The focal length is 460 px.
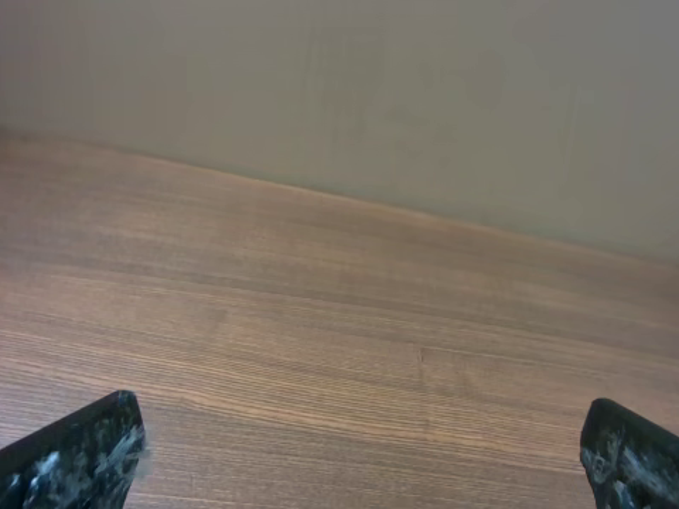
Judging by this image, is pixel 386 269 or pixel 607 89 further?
pixel 607 89

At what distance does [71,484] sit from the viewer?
76 mm

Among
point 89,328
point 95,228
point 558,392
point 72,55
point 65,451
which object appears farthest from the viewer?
point 72,55

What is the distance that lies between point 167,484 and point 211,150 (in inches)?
17.96

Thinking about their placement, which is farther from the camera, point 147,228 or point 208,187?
point 208,187

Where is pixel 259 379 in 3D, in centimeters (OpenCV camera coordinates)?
(-5.6, 8.8, 32.7)

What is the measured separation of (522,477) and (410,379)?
0.101 m

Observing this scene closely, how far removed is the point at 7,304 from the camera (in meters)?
0.348

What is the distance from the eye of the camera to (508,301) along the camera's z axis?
0.476 meters

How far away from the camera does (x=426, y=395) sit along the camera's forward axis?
1.122ft

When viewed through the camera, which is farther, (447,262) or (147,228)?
(447,262)

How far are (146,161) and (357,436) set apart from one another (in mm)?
471

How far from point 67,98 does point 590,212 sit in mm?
713

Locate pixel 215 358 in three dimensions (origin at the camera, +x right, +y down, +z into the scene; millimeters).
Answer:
(-89, 75, 338)

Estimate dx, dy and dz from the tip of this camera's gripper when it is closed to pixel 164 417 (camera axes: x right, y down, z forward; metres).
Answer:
(-0.112, 0.067, 0.193)

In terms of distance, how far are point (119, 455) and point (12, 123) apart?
680 mm

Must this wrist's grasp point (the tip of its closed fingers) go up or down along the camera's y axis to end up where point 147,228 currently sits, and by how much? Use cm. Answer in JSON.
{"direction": "up", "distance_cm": 6.0}

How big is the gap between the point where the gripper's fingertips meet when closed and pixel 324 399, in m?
0.237

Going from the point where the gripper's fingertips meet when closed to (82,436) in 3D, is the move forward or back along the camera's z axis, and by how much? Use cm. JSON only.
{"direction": "back", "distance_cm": 1.7}

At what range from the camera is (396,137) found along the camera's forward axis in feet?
1.955

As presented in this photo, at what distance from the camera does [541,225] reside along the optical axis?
64.5 cm

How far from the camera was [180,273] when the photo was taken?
1.368ft

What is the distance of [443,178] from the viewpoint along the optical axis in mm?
619

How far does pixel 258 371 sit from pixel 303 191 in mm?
332

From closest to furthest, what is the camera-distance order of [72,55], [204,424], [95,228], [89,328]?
[204,424]
[89,328]
[95,228]
[72,55]

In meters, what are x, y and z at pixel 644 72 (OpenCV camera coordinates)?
(0.373, -0.223, 0.535)

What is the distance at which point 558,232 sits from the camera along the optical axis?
649 mm
